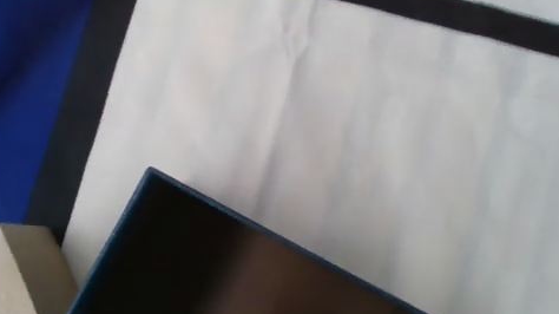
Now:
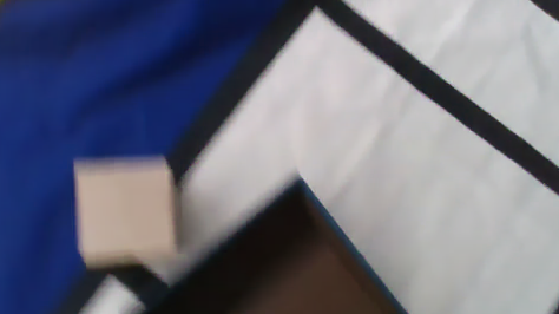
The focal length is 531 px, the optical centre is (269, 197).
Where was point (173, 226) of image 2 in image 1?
[38, 308]
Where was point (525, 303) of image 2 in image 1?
out of view
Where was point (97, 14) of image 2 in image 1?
out of view
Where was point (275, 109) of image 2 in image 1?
[144, 97]
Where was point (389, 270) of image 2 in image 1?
[370, 245]
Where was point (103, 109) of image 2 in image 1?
out of view
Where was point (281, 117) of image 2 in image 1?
[155, 104]
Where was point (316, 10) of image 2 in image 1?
out of view
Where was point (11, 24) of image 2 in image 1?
out of view
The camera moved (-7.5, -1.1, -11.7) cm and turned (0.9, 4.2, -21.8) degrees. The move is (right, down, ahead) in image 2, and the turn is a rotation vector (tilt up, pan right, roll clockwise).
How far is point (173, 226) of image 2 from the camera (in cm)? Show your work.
Match in image 1: (38, 308)
Lens distortion: small
Without the rotation = (38, 308) rotated by (-0.9, -4.2, 21.8) degrees = (-37, 216)
Parallax in x = -37 - 173 = -210 px
Pixels from centre = -37 - 269 = -306 px
Depth = (focal length × move right - pixels from centre × move ahead) / parallax = (531 × (-7.5) - (-306) × (-11.7)) / (-210) = (-3982.5 - 3580.2) / (-210) = -7562.7 / (-210) = 36.0 cm
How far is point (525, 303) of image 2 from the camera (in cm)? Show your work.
Match in image 1: out of view, so can't triangulate
Depth by eye ≈ 43.1 cm
